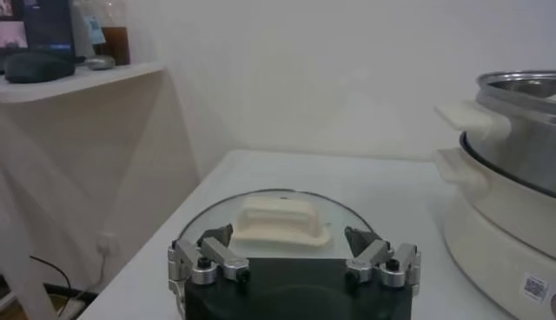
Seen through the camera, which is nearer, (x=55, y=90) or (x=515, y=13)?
(x=55, y=90)

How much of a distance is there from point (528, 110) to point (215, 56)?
583mm

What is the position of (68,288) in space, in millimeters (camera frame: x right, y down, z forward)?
(-855, 512, 1144)

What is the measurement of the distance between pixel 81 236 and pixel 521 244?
1203 millimetres

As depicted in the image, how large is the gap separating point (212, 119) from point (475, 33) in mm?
587

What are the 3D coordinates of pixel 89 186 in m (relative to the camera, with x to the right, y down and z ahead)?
(-0.606, 0.080, 0.902)

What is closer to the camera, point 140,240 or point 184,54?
point 184,54

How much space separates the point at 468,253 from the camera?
338 millimetres

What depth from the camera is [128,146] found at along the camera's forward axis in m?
0.808

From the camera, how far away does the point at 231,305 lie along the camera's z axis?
0.416 feet

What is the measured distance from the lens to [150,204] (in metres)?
0.876

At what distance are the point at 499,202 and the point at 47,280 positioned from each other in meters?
1.524

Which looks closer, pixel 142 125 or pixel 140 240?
pixel 142 125

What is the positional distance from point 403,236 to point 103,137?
811 millimetres

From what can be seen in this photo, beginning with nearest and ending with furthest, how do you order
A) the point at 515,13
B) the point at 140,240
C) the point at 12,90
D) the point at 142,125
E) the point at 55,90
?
1. the point at 12,90
2. the point at 55,90
3. the point at 515,13
4. the point at 142,125
5. the point at 140,240

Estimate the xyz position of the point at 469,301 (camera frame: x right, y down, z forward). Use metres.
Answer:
(0.216, 0.159, 0.322)

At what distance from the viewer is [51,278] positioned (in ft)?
3.752

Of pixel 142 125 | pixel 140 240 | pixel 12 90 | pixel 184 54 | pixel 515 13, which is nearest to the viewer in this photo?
pixel 12 90

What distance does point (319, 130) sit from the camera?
2.202 ft

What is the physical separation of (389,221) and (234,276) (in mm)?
368

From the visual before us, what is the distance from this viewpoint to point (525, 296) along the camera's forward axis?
0.912ft

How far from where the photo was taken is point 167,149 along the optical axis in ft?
2.567

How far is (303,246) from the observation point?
39.1 cm
